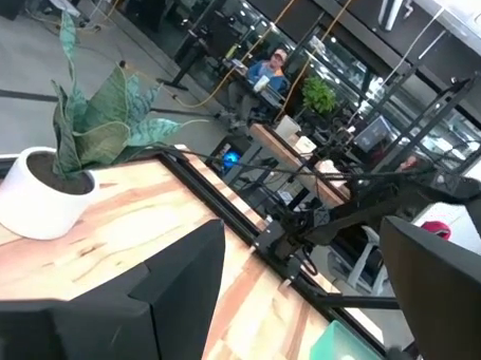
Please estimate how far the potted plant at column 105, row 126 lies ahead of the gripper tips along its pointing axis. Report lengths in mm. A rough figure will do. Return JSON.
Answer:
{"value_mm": 241}
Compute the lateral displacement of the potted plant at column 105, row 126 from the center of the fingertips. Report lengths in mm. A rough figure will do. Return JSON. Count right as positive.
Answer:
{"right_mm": -177}
